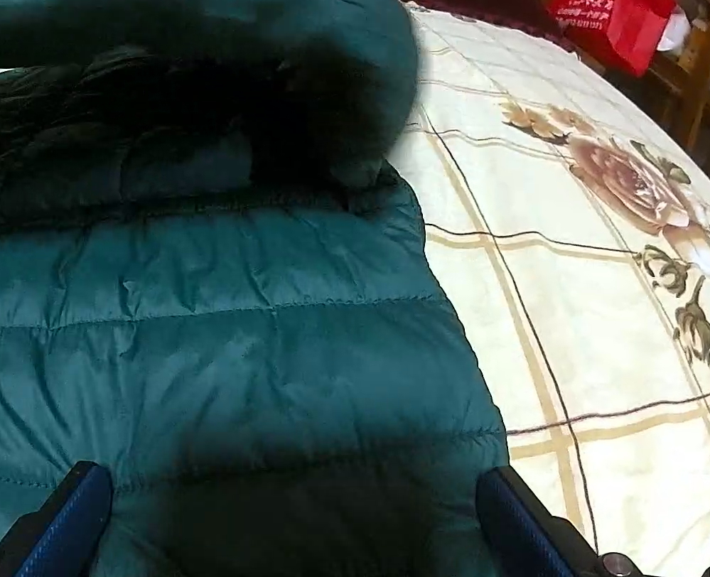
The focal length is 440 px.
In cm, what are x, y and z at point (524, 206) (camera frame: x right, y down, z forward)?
(9.7, -4.8, 23.4)

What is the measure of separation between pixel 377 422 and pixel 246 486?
0.038m

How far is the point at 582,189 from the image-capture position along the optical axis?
0.270 meters

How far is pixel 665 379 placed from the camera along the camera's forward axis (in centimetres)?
17.1

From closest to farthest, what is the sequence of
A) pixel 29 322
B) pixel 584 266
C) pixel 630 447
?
pixel 29 322 → pixel 630 447 → pixel 584 266

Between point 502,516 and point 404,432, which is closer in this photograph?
point 502,516

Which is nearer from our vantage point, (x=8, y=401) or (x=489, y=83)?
(x=8, y=401)

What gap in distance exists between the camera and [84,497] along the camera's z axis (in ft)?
0.242

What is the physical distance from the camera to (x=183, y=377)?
4.34 inches

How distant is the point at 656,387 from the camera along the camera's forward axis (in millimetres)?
167

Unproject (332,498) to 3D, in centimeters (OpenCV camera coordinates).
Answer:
(-0.4, 5.0, 9.6)

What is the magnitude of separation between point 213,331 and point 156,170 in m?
0.064

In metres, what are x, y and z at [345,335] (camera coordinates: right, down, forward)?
(-0.003, 0.014, 0.129)

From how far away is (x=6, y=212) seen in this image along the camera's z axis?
0.401 feet

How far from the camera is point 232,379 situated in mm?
113

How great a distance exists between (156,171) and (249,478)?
107mm

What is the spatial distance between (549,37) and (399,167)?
882 millimetres

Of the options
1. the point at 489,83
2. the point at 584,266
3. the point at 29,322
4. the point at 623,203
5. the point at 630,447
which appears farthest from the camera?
the point at 489,83

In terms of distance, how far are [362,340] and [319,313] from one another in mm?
16

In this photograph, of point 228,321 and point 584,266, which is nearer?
point 228,321

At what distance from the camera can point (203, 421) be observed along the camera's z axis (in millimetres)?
103

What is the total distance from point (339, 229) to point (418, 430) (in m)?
0.080

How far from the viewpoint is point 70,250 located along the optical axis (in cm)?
13.4
